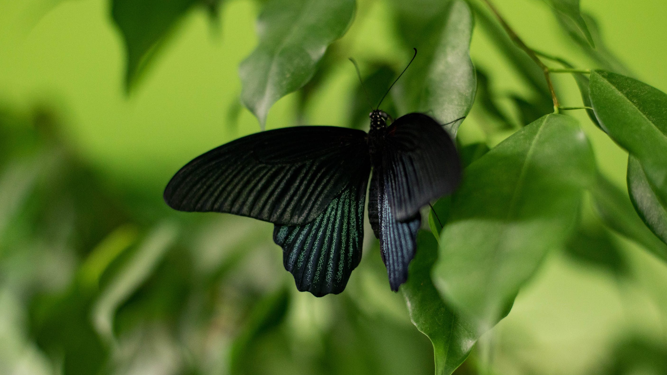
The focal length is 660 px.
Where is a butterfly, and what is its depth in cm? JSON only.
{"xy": [329, 190], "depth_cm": 22.2}
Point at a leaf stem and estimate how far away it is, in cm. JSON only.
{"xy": [523, 48], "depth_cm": 23.3}
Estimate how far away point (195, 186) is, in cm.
21.6
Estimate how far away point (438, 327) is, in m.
0.20
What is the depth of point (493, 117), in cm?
29.8
